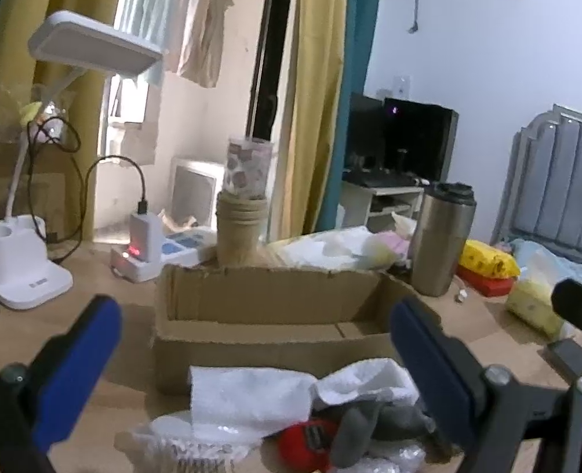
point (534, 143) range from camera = 1.76 m
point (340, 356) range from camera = 0.28 m
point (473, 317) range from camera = 0.47 m
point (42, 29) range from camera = 0.17 m
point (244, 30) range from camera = 1.56 m
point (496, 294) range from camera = 0.54 m
